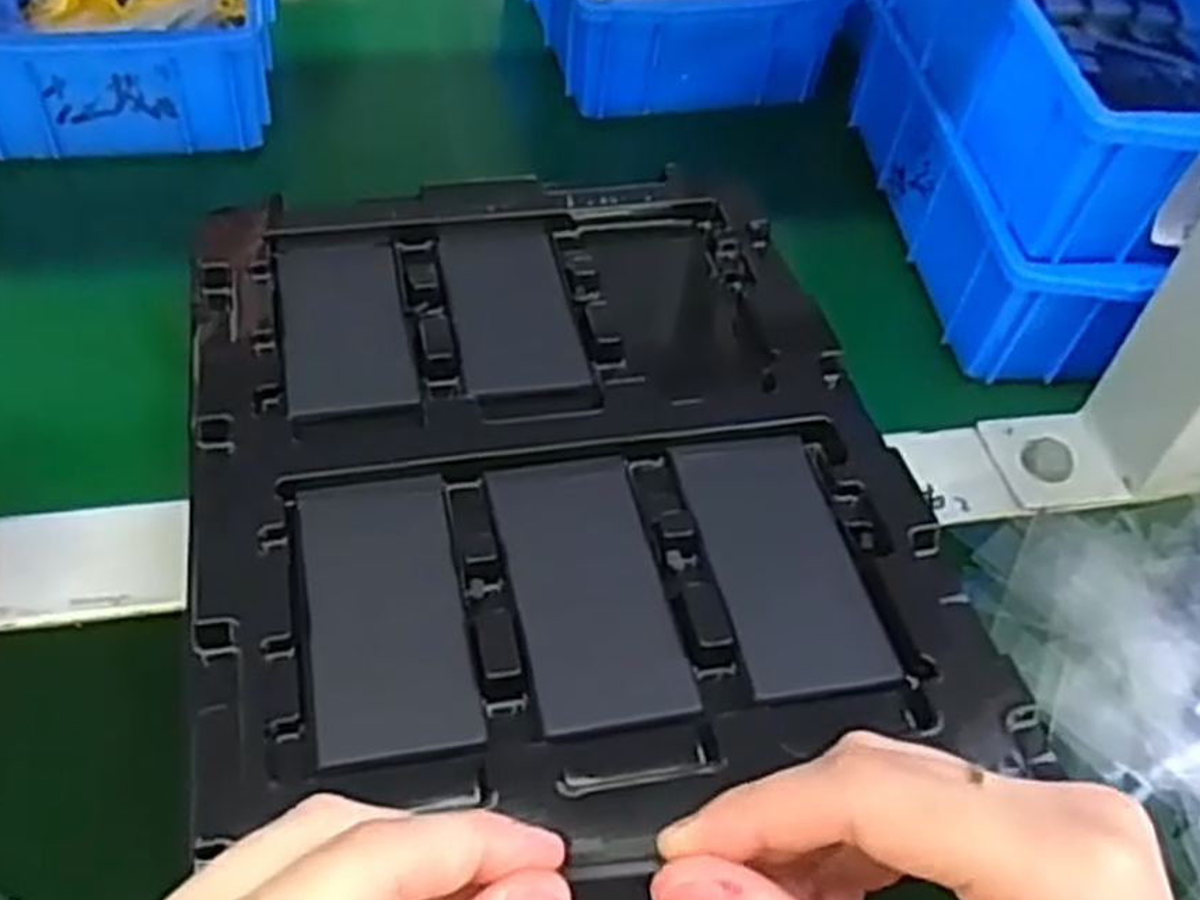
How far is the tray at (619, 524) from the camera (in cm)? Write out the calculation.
Endpoints: (188, 721), (1044, 727)
True span ~ 28.0 cm
Apparent span = sqrt((1044 - 188)**2 + (727 - 721)**2) = 856 px
Focal length ~ 1120 px
Depth = focal length * true span / apparent span = 1120 * 28.0 / 856 = 36.6 cm
